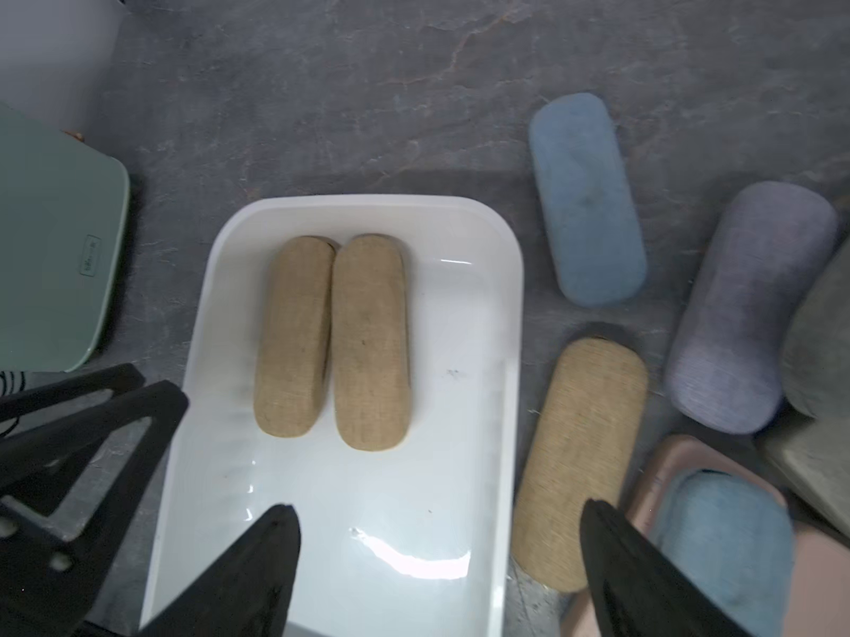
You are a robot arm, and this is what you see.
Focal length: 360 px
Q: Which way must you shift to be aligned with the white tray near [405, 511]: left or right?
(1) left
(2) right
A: 1
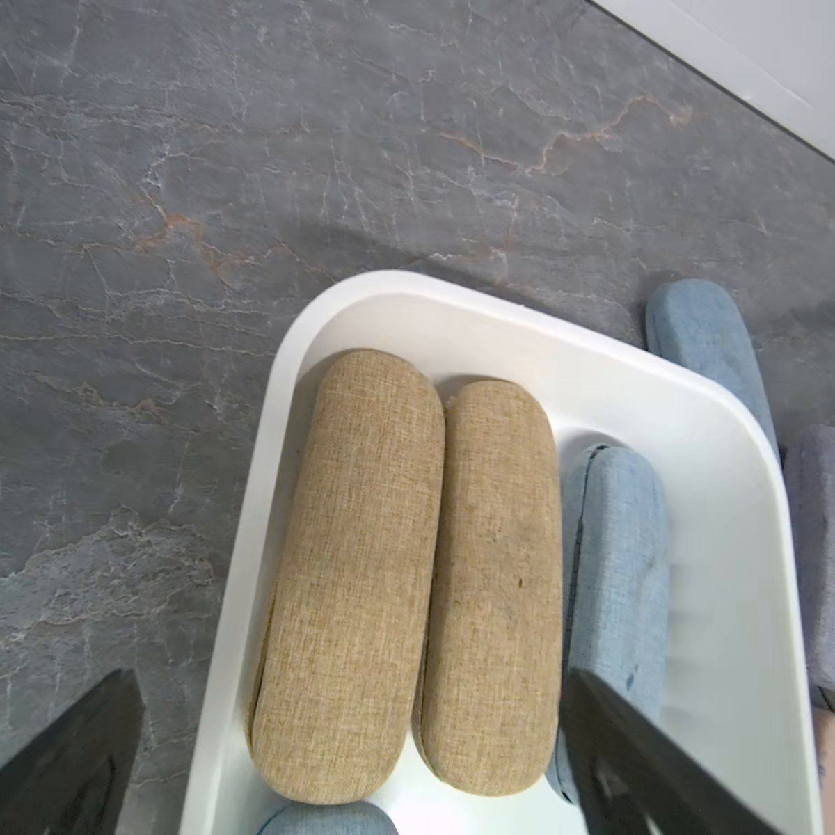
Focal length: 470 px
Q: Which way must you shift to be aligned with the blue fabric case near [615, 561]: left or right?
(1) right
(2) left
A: 1
